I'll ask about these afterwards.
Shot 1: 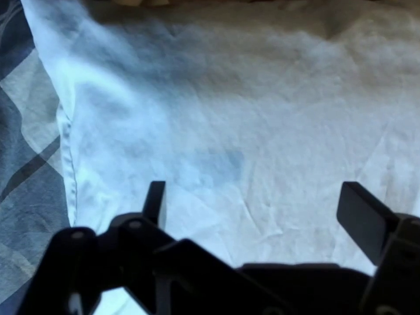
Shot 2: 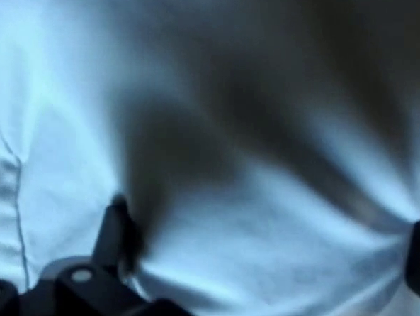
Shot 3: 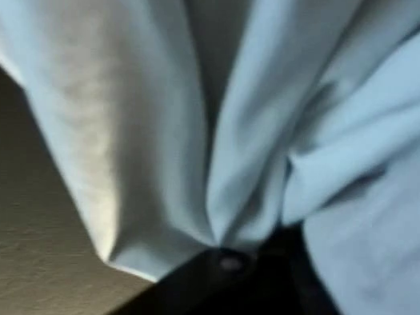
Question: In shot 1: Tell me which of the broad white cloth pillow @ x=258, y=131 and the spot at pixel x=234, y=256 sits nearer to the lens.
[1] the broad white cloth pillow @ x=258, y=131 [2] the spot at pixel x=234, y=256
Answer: 1

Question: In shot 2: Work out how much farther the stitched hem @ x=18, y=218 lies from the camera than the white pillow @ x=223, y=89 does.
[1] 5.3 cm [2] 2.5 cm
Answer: 2

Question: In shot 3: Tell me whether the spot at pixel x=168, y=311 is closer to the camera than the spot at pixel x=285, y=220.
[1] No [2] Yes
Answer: 2

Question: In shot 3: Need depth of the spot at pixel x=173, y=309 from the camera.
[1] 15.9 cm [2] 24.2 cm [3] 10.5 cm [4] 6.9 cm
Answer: 3

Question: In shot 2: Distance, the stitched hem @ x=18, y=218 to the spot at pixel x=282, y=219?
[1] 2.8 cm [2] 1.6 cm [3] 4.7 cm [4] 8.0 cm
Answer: 4

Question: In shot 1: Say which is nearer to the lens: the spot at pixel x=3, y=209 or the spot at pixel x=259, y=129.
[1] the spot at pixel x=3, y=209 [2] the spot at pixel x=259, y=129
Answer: 2

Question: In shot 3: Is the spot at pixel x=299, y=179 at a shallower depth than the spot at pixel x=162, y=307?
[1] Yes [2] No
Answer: 2

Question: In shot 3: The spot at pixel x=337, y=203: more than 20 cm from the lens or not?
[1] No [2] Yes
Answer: 1

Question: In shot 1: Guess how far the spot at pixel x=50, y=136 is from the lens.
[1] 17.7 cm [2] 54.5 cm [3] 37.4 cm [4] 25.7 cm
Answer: 4

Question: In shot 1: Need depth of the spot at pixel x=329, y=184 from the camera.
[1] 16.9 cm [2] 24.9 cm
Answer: 2

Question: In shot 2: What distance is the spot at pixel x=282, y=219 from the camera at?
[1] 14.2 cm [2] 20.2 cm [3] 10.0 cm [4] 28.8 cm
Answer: 1

